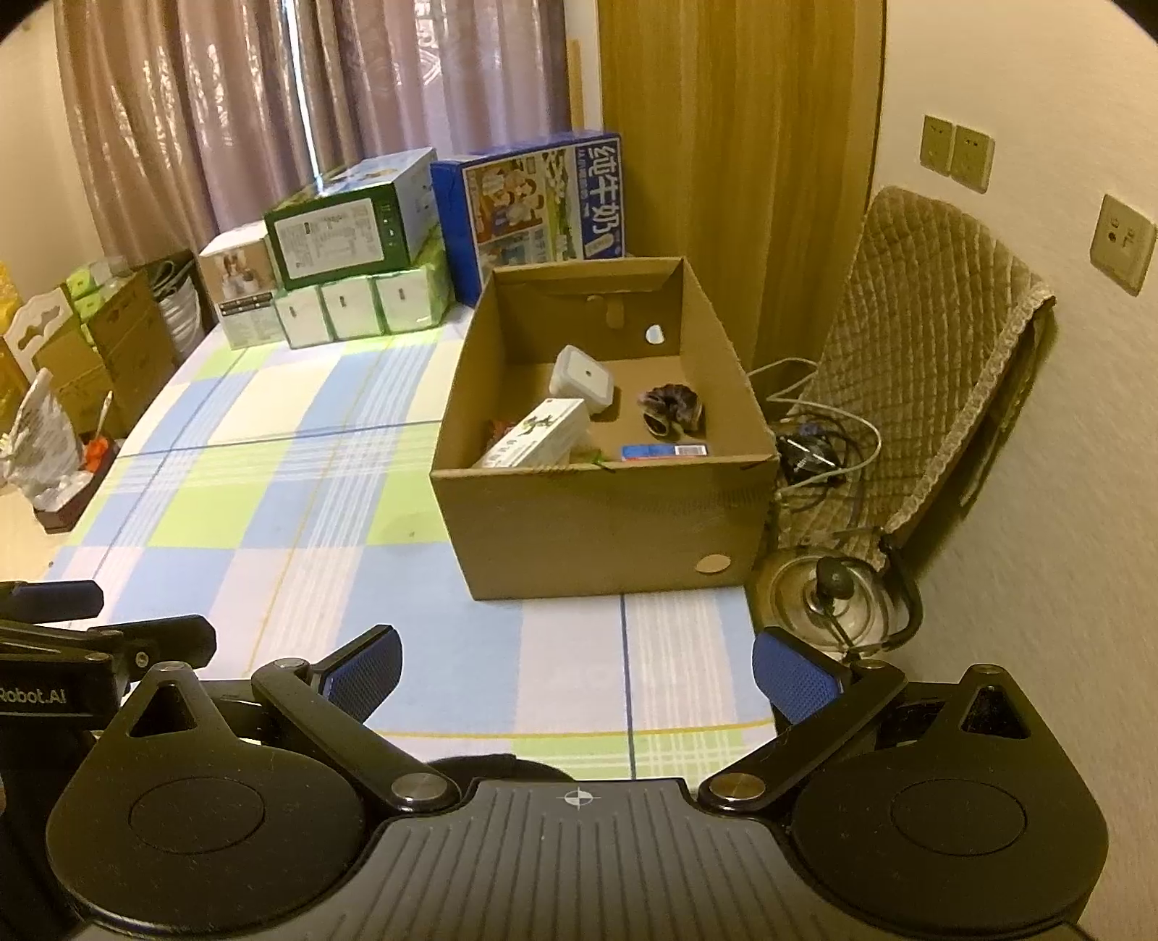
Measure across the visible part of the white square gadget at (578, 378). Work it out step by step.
Real size ≈ 7.0 cm
Edges: (553, 366), (614, 396)
Size in the image = √((614 - 553)² + (396 - 366)²) = 68 px
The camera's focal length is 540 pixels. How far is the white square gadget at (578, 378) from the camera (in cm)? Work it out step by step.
Depth = focal length · real size / size in the image = 540 · 7.0 / 68 = 55.6 cm
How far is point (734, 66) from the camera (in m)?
0.639
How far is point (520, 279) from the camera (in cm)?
55.5
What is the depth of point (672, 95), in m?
0.681
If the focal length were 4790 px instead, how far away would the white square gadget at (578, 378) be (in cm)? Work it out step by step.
Depth = focal length · real size / size in the image = 4790 · 7.0 / 68 = 493.1 cm
